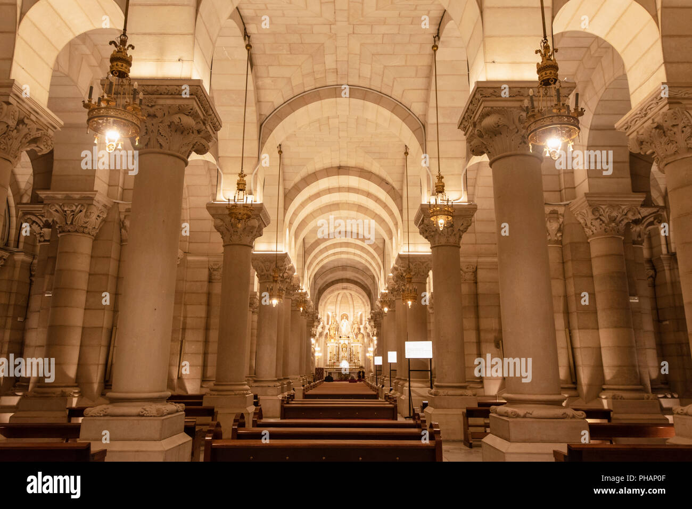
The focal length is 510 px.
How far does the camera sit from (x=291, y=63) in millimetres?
14625

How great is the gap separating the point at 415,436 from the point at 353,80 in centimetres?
1179

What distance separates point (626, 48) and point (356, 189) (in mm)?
16238

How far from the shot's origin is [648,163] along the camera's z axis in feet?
40.5

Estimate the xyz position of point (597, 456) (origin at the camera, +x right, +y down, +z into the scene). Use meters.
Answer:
(2.51, 2.02, 5.07)

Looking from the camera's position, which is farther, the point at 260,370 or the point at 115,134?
the point at 260,370

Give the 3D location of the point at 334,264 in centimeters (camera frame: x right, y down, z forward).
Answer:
(-106, 88, 4678)

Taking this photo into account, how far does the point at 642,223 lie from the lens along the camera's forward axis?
12.4 metres

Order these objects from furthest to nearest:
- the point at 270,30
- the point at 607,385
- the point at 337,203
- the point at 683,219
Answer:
the point at 337,203
the point at 270,30
the point at 607,385
the point at 683,219

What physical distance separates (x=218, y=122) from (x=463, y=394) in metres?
8.34

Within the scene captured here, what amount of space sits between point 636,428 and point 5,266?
2037 centimetres

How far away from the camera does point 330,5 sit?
1256 centimetres

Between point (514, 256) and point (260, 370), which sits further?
point (260, 370)

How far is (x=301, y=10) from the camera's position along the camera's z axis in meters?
12.8

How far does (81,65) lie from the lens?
39.9ft

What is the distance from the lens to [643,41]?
27.1ft

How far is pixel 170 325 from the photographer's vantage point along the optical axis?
7.34 m

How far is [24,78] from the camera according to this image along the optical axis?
8.08 meters

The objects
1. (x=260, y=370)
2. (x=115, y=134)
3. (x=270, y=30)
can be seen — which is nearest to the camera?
(x=115, y=134)

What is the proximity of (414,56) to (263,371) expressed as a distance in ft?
36.6

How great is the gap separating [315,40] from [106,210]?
7.17 metres

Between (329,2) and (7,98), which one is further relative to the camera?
(329,2)

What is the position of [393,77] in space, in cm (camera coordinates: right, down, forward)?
(140, -519, 1490)
